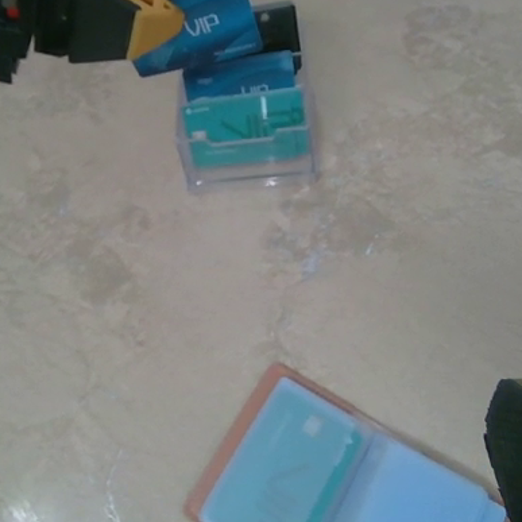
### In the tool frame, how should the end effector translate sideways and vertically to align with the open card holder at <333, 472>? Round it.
right by 6 cm / down by 20 cm

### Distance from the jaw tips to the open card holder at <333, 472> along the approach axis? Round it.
13 cm

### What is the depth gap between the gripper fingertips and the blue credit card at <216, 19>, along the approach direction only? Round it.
28 cm

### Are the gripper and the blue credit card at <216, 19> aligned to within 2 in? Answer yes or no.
yes

